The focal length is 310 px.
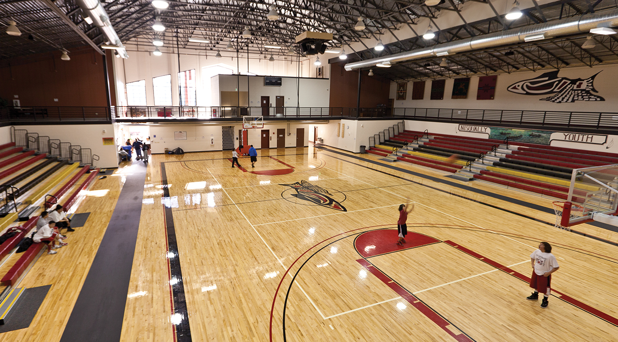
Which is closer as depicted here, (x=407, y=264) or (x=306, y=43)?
(x=407, y=264)

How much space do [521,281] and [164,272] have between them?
8.37 meters

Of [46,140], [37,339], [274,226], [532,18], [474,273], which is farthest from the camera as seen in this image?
[46,140]

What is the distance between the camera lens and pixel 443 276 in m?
7.29

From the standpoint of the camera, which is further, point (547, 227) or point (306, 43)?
point (306, 43)

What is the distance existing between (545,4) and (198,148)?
22860mm

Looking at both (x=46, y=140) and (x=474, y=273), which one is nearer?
(x=474, y=273)

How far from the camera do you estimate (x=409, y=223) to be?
1064 centimetres

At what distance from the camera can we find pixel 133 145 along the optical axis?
2203cm

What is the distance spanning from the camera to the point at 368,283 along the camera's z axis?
693 cm

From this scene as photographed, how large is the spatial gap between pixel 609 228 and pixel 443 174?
8.51m

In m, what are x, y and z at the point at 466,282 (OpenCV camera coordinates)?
(3.62, 2.57, 7.05)

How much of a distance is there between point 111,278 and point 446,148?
2055 cm

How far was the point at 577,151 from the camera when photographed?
16.1 m

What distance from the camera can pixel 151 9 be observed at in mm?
18094

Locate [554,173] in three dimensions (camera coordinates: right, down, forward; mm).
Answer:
(12223, 147, 15250)

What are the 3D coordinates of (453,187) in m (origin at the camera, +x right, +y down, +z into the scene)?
(7.41, 0.85, 15.73)

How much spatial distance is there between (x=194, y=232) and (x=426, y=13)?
1618 centimetres

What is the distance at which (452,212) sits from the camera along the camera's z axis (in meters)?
11.9

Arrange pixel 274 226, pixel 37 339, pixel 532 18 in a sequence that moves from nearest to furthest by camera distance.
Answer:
1. pixel 37 339
2. pixel 274 226
3. pixel 532 18

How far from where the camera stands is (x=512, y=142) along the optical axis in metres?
18.9

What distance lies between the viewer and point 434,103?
27312 millimetres

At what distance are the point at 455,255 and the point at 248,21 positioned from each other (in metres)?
20.1
